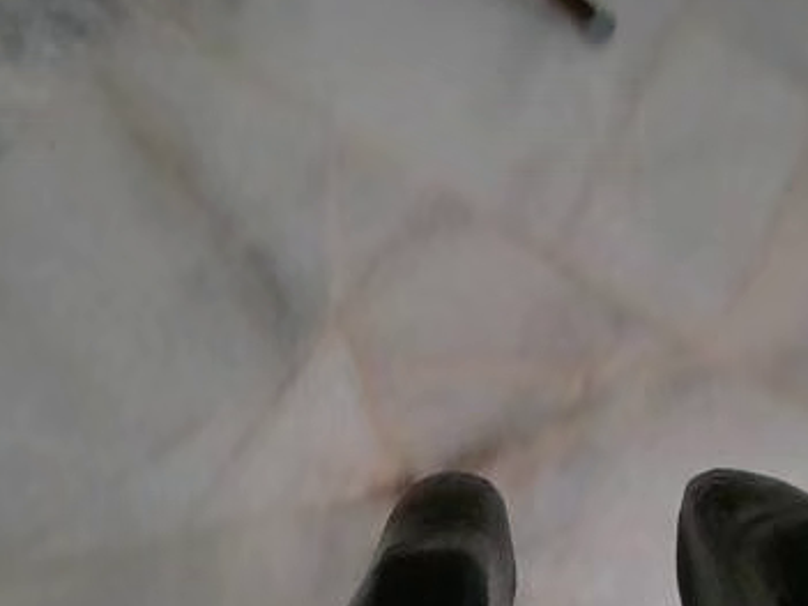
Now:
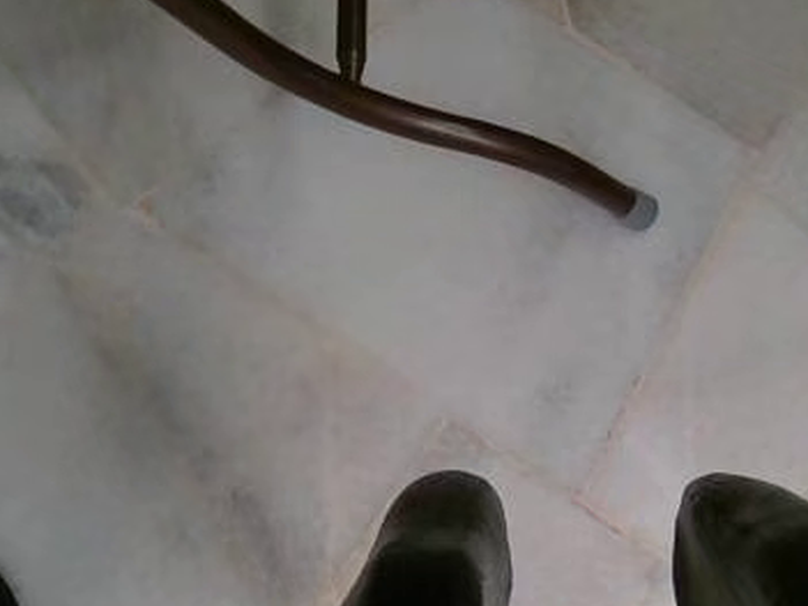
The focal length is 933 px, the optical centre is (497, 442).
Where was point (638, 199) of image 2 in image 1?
[597, 12]
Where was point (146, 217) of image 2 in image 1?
[178, 31]
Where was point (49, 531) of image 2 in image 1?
[83, 281]
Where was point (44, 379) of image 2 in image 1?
[85, 158]
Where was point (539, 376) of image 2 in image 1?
[517, 159]
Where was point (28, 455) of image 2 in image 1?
[68, 219]
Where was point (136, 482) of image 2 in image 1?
[163, 242]
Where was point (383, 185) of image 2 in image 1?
[382, 9]
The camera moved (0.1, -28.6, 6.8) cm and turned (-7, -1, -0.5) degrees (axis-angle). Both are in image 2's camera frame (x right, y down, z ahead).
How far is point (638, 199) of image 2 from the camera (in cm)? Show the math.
Match in image 1: (597, 12)
Lens distortion: small
Corrected for the turn = (597, 12) rotated by (7, 1, 0.5) degrees = (625, -135)
Disparity in y = -135 - 199 = -334 px
Pixels from centre = -135 - 442 = -577 px
Depth = (focal length * move down - pixels from centre * move ahead) / disparity = (933 * (-28.6) - (-577) * 6.8) / (-334) = (-26683.8 - (-3923.6)) / (-334) = -22760.2 / (-334) = 68.1 cm
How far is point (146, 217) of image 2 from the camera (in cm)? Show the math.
Match in image 1: (178, 31)
Lens distortion: small
Corrected for the turn = (178, 31) rotated by (7, 1, 0.5) degrees = (180, -114)
Disparity in y = -114 - 217 = -331 px
Pixels from centre = -114 - 442 = -556 px
Depth = (focal length * move down - pixels from centre * move ahead) / disparity = (933 * (-28.6) - (-556) * 6.8) / (-331) = (-26683.8 - (-3780.8)) / (-331) = -22903 / (-331) = 69.2 cm
